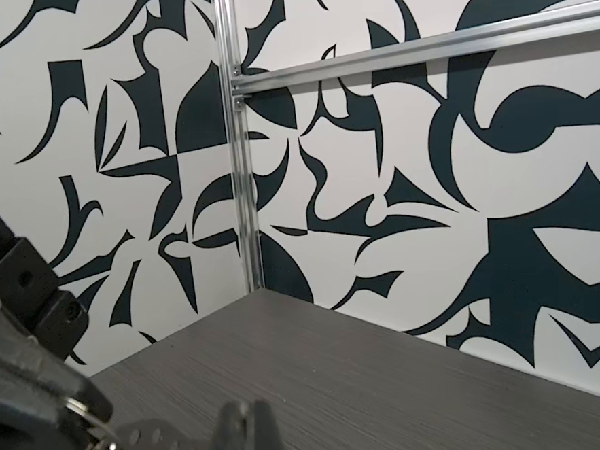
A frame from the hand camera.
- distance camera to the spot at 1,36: 58.3 cm
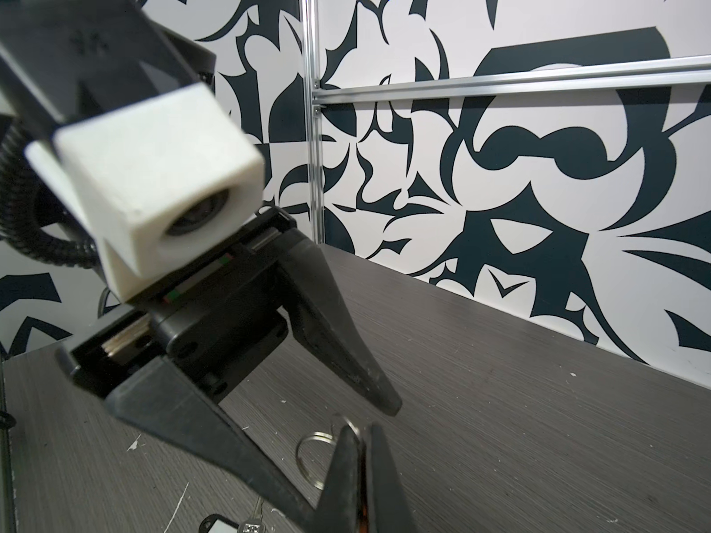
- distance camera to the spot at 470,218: 64.2 cm
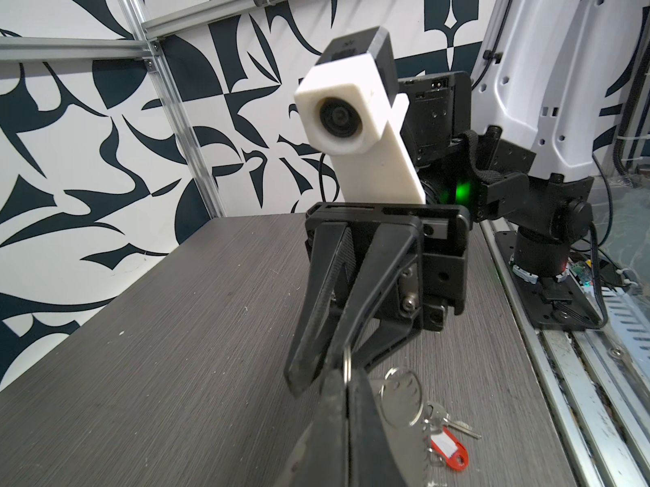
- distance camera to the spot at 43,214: 49.9 cm
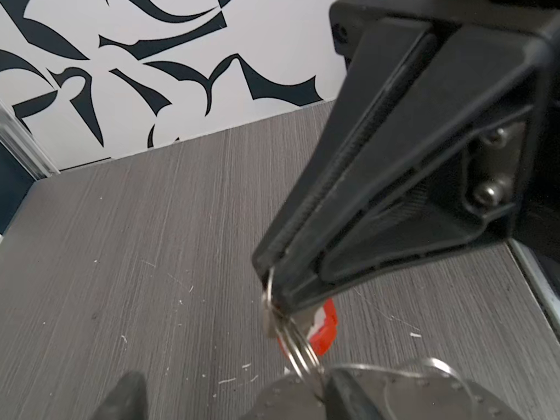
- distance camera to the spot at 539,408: 29.1 cm
